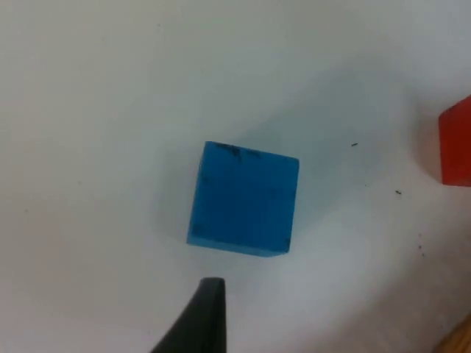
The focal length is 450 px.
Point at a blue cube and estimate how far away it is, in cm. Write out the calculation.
Location: (242, 199)
Edge pixels: (195, 192), (294, 208)
Size in pixels = sqrt((294 - 195)^2 + (208 - 192)^2) = 100 px
Actual size: about 4.9 cm
Distance from the camera = focal length * actual size / size in pixels = 450 * 4.9 / 100 = 22.1 cm
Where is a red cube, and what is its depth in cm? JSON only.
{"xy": [458, 140], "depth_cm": 27.1}
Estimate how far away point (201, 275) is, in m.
0.254
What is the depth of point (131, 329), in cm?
24.3
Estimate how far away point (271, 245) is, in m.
0.215
